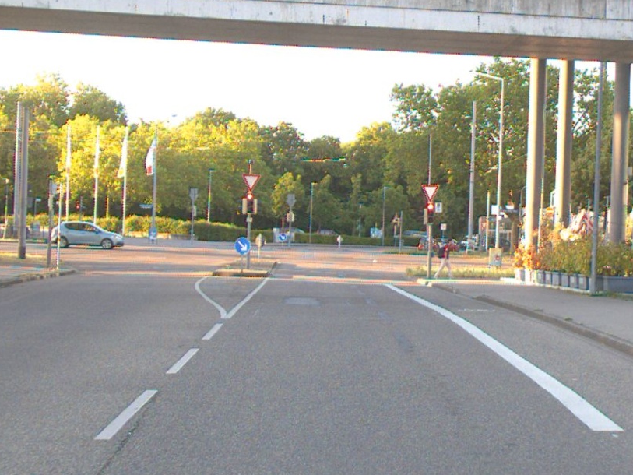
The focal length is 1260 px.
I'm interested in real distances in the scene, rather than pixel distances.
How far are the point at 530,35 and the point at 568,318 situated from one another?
826 cm

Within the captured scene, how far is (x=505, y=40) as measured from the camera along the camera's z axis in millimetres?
28080

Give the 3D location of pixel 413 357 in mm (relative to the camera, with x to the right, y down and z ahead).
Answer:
(1189, 1392, 15292)

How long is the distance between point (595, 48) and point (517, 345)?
43.7ft

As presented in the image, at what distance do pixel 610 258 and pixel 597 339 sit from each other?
52.2 feet

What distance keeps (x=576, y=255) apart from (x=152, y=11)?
15.5 meters

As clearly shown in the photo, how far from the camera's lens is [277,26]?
27632 millimetres

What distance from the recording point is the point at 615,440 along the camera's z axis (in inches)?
357

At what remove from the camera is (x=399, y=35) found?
92.4 feet

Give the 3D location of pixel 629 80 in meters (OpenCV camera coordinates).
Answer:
(11.66, -5.57, 46.04)

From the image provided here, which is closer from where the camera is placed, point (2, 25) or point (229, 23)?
point (229, 23)

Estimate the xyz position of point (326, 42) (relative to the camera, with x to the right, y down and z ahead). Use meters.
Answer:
(0.25, -4.39, 29.75)

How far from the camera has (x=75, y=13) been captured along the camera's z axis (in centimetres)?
2736

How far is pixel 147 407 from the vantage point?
1078 cm

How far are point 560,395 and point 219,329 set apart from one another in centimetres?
856

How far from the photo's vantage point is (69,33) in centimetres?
3021

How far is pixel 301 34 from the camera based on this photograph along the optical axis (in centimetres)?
2864

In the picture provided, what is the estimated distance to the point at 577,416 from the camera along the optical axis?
10.2 metres

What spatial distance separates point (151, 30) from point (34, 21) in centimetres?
257
